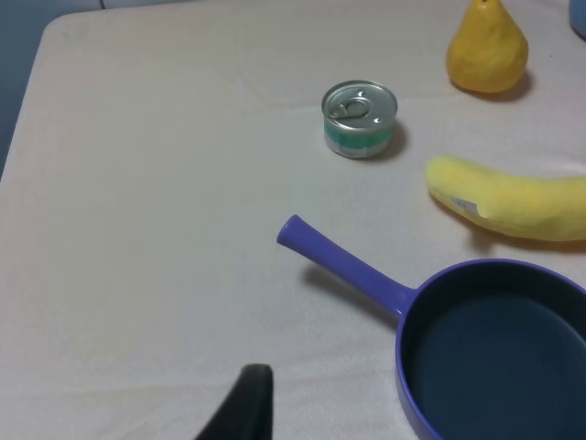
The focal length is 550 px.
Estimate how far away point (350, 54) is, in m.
0.56
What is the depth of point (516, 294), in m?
0.39
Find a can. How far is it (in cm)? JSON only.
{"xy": [359, 109], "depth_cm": 47.4}
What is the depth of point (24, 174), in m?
0.48
